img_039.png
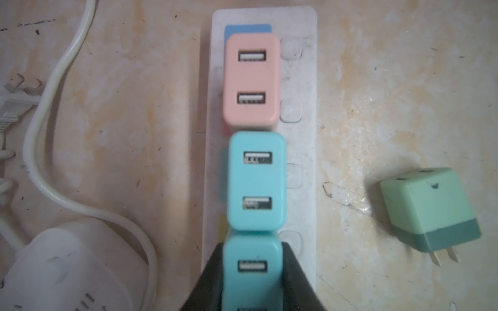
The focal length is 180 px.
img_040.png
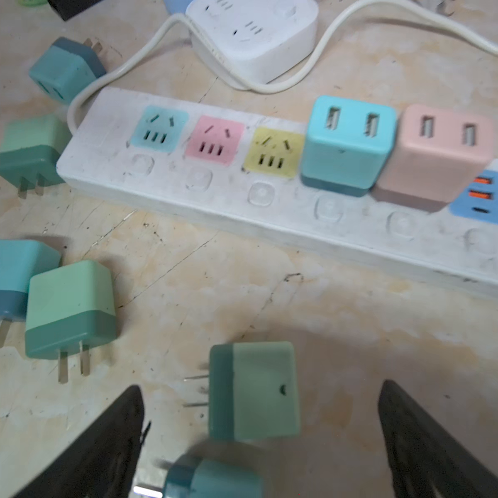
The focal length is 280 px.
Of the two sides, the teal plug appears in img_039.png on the right.
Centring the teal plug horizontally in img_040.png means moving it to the right.
